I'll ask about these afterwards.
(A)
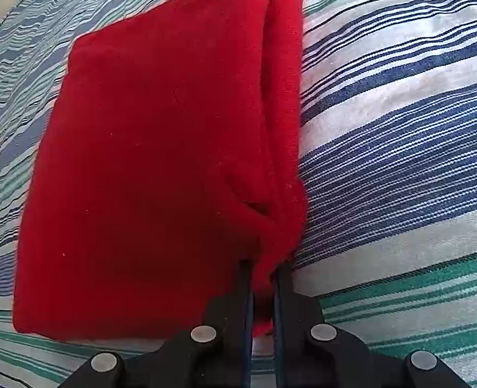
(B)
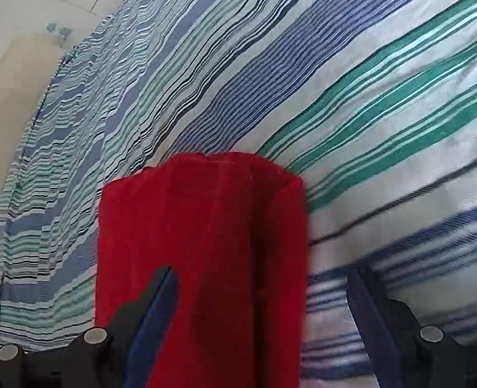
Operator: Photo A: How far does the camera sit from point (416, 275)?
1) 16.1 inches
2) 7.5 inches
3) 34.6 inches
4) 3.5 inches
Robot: 4)
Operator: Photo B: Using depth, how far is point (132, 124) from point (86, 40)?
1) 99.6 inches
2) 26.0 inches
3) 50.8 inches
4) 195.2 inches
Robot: 3)
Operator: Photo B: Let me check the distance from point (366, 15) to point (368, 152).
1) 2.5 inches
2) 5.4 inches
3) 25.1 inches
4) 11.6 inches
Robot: 1)
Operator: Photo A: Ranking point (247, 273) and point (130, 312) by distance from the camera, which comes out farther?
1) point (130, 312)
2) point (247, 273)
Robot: 1)
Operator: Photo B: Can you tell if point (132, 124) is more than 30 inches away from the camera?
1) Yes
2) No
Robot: 2)
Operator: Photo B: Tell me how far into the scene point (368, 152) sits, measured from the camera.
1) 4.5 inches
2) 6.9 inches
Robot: 1)
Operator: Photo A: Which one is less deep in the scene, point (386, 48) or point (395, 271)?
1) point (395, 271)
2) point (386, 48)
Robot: 1)
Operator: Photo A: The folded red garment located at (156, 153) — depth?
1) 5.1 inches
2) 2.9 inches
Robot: 1)
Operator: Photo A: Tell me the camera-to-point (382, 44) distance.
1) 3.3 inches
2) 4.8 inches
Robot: 2)
